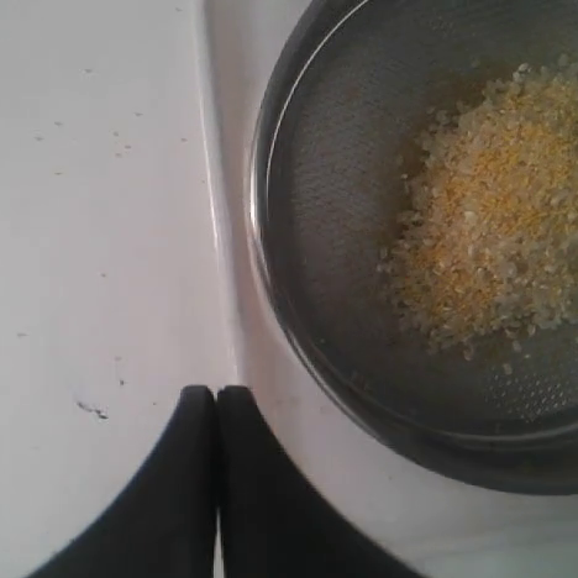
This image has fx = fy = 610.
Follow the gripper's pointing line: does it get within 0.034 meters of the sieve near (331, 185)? No.
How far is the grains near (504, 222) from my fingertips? From the end effector fingertips to the grains near (504, 222) it is 0.172 meters.
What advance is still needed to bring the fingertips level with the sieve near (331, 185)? Counting only the direction the gripper points, the sieve near (331, 185) is ahead of the jaw tips by 0.150 meters.
